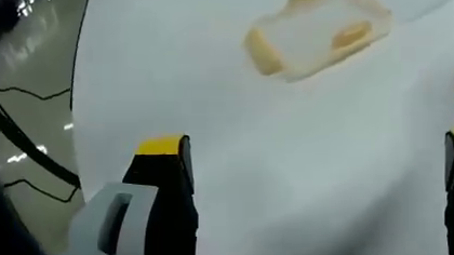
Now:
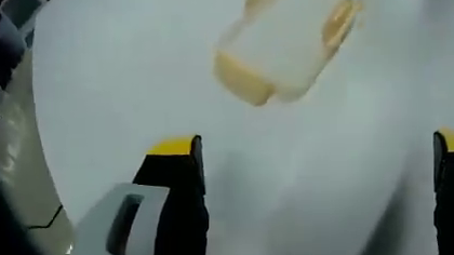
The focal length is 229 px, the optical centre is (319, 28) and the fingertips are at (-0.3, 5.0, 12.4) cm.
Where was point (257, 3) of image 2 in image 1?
[298, 3]
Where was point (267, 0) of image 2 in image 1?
[307, 4]
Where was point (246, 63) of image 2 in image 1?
[271, 43]
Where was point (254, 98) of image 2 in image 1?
[264, 69]
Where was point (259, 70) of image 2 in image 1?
[279, 51]
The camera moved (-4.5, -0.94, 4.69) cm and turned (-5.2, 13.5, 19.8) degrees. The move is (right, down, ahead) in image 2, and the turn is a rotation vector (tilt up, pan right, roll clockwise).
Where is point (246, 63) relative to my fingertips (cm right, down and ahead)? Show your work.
Match in image 1: (271, 43)
Lens distortion: too large to triangulate
Depth by eye ≈ 21.0 cm
Right of the camera ≈ -6.9 cm
Down from the camera ≈ 3.3 cm
Offset = (right, down, depth) - fingertips = (-6.9, 3.3, 21.0) - (-0.3, 5.0, 12.4) = (-6.6, -1.7, 8.6) cm
Between the fingers? no
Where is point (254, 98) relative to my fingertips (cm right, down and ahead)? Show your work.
Match in image 1: (264, 69)
Lens distortion: too large to triangulate
Depth by eye ≈ 18.4 cm
Right of the camera ≈ -5.5 cm
Down from the camera ≈ 6.0 cm
Offset = (right, down, depth) - fingertips = (-5.5, 6.0, 18.4) - (-0.3, 5.0, 12.4) = (-5.2, 1.0, 6.0) cm
Between the fingers? no
